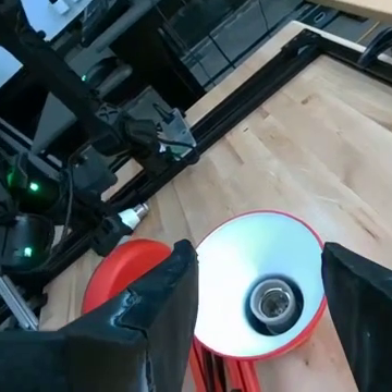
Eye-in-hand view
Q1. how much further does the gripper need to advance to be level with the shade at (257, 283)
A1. 19 centimeters.

